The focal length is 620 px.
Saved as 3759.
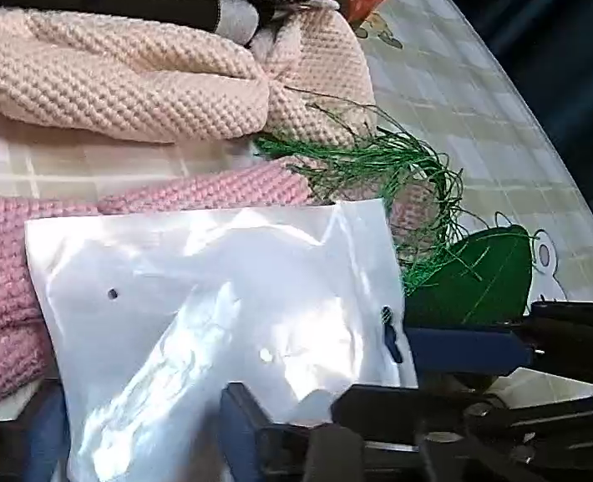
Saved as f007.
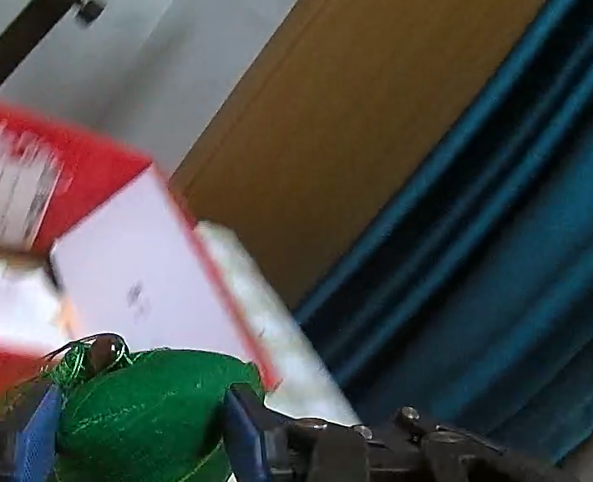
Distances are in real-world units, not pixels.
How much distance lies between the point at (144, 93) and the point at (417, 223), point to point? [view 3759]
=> Around 13cm.
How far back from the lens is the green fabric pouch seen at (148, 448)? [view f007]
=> Looks like 13cm.
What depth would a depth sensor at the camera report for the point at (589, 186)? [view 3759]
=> It's roughly 69cm from the lens.
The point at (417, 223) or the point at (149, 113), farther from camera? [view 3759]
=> The point at (417, 223), it's more distant.
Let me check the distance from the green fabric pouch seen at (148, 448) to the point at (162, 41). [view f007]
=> 127cm
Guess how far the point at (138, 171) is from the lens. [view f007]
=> Maybe 49cm.
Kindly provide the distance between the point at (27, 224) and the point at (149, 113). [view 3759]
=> About 8cm apart.
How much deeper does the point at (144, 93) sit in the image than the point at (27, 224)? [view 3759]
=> Around 6cm deeper.
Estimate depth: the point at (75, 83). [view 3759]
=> The point at (75, 83) sits about 20cm away.
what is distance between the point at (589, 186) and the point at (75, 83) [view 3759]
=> Somewhere around 66cm.
